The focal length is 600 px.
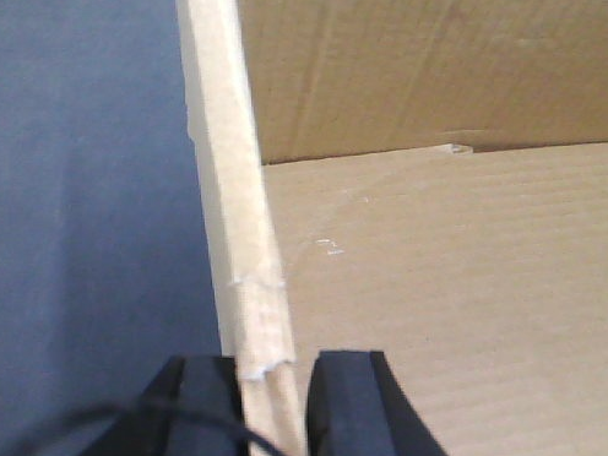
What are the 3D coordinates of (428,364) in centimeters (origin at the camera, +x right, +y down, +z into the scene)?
(6.0, 6.7, 30.3)

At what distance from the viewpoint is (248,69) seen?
272 millimetres

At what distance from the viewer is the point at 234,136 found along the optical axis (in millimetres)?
108

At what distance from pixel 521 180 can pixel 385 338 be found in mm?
138

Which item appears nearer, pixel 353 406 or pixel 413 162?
pixel 353 406

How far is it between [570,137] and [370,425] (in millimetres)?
347

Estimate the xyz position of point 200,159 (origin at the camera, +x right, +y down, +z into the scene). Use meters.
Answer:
(-0.022, -0.015, 0.130)

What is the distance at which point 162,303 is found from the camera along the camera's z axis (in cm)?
46.4

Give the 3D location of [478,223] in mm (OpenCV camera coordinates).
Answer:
(98, -3, 350)

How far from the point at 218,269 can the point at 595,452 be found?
0.837 feet

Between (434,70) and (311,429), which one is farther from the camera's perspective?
(434,70)

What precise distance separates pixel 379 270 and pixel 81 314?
0.253 m

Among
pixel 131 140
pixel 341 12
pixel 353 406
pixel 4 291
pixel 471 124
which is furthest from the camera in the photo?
pixel 131 140

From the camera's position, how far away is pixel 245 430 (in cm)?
8.7

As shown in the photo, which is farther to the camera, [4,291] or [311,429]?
[4,291]

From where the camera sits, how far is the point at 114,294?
18.41 inches

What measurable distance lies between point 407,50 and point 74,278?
0.319 meters

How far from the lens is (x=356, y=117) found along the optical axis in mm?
326

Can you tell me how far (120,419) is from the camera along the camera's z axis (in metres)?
0.088

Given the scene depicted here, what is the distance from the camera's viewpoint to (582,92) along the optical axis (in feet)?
1.142

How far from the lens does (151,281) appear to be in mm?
474

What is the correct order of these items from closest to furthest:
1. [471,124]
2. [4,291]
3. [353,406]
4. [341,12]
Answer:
[353,406], [341,12], [471,124], [4,291]

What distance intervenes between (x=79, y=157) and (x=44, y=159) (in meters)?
0.030
